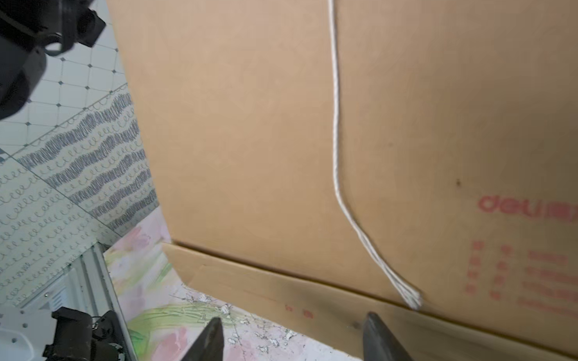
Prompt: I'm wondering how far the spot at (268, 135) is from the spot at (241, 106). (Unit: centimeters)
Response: 1.5 cm

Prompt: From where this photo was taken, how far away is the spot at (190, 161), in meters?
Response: 0.126 m

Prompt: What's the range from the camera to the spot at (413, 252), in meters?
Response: 0.092 m

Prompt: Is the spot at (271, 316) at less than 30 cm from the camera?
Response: Yes

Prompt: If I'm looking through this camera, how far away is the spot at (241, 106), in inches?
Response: 4.0 in

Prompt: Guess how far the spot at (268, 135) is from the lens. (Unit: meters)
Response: 0.101 m

